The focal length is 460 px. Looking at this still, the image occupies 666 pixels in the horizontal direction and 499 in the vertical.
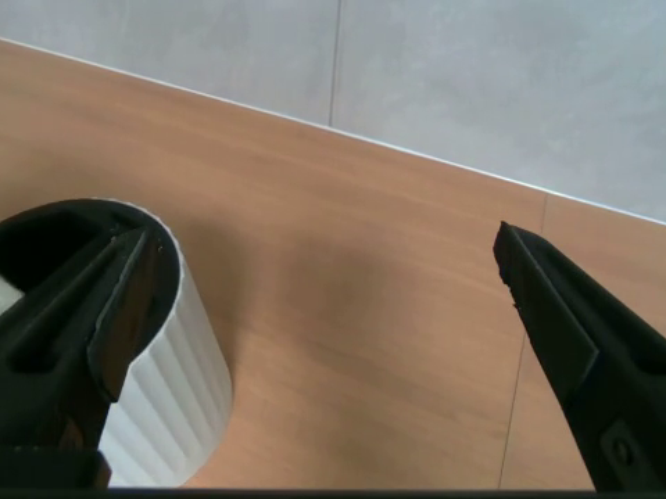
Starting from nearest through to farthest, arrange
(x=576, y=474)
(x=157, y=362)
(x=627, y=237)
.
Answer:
1. (x=157, y=362)
2. (x=576, y=474)
3. (x=627, y=237)

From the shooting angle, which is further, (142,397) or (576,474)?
(576,474)

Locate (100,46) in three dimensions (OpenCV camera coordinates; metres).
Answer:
(-0.402, -0.352, 0.748)

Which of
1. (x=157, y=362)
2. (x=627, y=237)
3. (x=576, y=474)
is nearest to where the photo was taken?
(x=157, y=362)

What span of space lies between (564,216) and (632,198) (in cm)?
7.8

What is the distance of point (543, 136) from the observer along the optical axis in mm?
576

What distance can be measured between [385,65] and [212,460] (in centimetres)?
49.3

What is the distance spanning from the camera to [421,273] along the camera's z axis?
54.9 centimetres

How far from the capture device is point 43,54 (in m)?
0.796

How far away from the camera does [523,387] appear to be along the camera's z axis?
1.534 ft

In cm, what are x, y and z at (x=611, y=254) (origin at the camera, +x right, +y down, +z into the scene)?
(34.2, 0.6, 58.8)

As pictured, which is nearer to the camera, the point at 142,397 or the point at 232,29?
the point at 142,397

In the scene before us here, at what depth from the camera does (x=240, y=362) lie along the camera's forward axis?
45.8 centimetres

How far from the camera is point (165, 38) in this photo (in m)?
0.682

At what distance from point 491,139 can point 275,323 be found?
0.365 meters

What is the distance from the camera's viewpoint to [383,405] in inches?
17.42

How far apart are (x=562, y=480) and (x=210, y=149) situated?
0.580 m

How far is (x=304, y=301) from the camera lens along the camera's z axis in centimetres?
51.1

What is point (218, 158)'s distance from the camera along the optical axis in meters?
0.657

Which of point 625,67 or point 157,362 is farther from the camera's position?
point 625,67

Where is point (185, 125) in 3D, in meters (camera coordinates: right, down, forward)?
(-0.232, -0.195, 0.692)

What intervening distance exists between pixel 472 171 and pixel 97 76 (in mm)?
645

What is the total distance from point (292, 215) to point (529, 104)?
31.5 cm
